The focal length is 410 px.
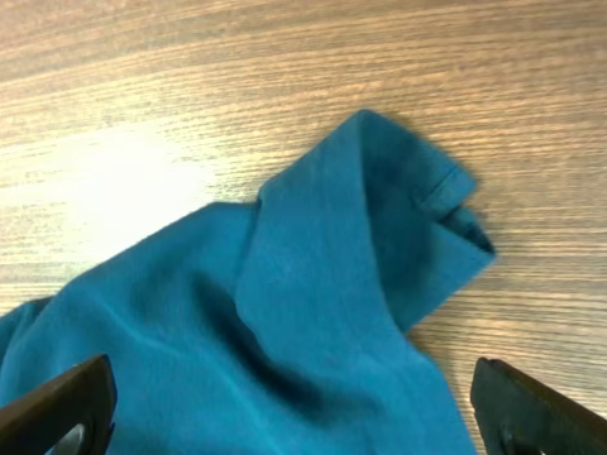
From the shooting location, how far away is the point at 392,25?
0.614 feet

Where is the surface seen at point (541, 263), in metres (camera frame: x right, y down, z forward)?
(0.102, 0.015, 0.174)

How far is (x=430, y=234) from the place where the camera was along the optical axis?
6.77 inches

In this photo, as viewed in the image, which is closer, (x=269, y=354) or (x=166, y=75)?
(x=269, y=354)

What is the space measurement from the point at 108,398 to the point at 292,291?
9.4 centimetres

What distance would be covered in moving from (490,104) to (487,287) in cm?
8.0

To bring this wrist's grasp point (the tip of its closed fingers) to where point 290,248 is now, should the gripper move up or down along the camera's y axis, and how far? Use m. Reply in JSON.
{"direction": "up", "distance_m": 0.026}

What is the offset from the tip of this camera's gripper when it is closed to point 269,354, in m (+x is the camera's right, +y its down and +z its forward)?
(-0.015, 0.026, 0.101)

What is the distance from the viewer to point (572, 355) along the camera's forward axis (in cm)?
17.2

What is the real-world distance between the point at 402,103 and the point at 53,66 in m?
0.216

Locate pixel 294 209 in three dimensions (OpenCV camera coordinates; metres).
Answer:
(-0.004, -0.008, 0.169)

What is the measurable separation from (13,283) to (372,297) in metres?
0.253

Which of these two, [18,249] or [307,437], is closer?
[307,437]

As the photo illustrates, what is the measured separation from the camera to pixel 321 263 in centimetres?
16.5

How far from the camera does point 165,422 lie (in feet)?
0.717

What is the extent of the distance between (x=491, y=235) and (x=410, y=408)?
0.086m

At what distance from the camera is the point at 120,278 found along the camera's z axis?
206 mm

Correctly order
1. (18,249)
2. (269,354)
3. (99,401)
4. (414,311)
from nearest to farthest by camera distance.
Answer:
1. (99,401)
2. (414,311)
3. (269,354)
4. (18,249)

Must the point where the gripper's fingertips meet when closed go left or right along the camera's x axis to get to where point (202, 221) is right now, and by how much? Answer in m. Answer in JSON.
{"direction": "left", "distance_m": 0.048}

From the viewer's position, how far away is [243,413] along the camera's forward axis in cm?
20.7

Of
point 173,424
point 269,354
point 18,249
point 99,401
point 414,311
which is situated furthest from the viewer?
point 18,249

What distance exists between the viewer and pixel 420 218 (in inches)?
6.95

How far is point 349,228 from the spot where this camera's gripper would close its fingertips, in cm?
7.2

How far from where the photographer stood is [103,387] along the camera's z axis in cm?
8.8

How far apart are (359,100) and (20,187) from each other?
0.749ft

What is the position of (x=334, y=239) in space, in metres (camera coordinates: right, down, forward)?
(0.012, 0.005, 0.159)

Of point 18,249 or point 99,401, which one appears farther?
point 18,249
